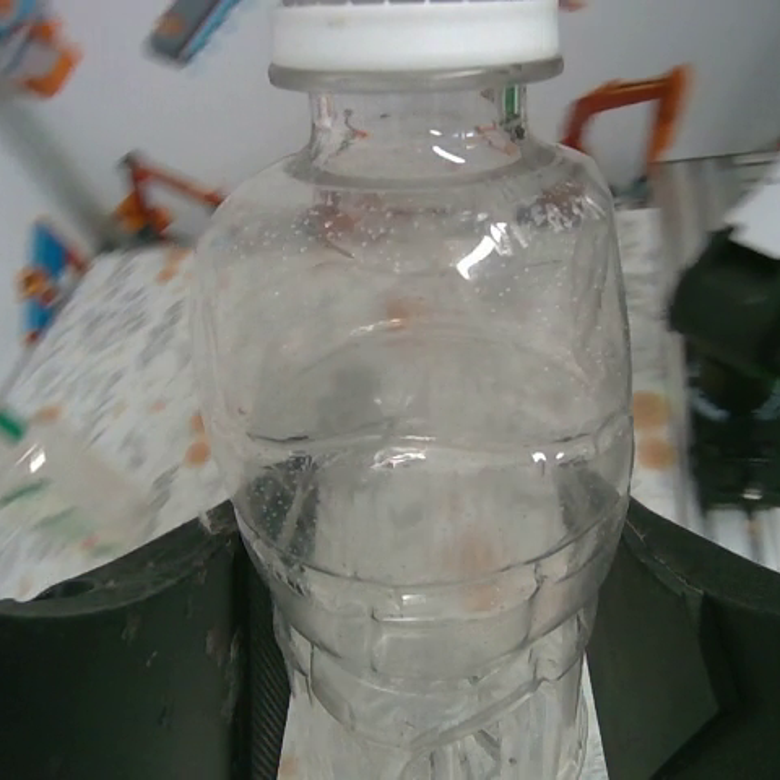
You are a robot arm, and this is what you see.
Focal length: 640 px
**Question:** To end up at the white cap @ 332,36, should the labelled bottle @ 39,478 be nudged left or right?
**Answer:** right

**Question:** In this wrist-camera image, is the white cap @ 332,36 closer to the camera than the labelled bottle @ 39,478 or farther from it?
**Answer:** closer

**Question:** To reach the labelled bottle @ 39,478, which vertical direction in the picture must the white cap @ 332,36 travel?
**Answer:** down

